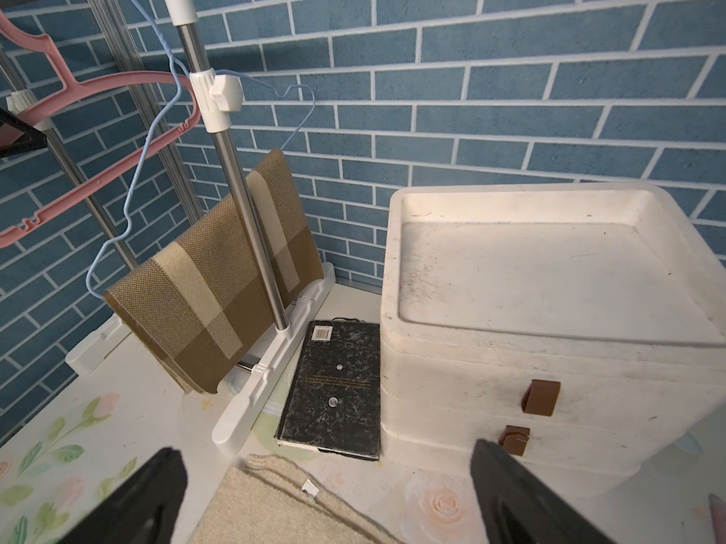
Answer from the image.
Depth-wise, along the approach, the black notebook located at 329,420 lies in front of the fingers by 26.3cm.
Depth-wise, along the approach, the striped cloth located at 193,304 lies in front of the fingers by 25.8cm.
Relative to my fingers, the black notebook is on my right.
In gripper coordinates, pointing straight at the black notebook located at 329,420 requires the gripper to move down.
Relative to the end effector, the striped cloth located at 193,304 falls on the left.
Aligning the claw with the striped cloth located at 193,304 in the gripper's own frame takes 15.7cm left and 10.2cm down.
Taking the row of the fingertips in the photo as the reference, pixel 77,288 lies above it.
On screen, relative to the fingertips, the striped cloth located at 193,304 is higher.
